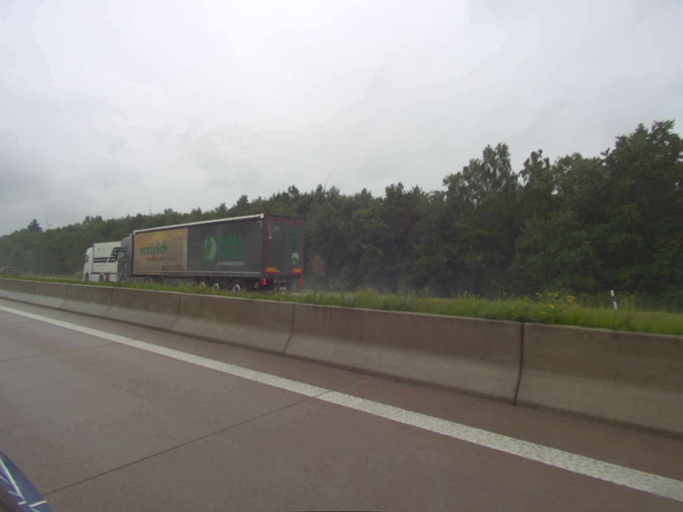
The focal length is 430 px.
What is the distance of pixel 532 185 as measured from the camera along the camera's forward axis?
180ft

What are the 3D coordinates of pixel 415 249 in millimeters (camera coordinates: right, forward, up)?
(8933, 51551, 741)

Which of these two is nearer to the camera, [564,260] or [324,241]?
[324,241]

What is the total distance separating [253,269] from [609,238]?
115 ft

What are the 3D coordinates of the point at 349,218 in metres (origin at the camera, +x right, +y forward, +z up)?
(0.36, 19.43, 1.67)

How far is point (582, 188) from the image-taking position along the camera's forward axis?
42577 millimetres

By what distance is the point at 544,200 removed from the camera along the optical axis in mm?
51440

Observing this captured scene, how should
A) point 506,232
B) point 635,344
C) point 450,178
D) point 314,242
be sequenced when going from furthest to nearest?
point 450,178 > point 506,232 > point 314,242 > point 635,344

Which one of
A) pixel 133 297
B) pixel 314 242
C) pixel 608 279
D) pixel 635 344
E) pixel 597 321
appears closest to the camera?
pixel 635 344

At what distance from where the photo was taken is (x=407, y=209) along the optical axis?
57.3 metres

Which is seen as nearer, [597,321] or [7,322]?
[597,321]

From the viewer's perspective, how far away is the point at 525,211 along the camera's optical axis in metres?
58.0

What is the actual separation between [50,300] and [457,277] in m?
45.2

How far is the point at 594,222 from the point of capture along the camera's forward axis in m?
43.7

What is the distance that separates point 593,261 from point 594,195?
836cm

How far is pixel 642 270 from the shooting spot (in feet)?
122

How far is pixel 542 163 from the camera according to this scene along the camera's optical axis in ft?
182

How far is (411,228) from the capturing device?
5578 centimetres

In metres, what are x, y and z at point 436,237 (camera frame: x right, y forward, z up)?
(12.01, 54.09, 2.26)

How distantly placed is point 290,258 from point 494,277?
1582 inches

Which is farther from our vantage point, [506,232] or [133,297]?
[506,232]

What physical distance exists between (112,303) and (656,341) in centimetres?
1139

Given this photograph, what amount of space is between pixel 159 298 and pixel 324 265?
1069cm
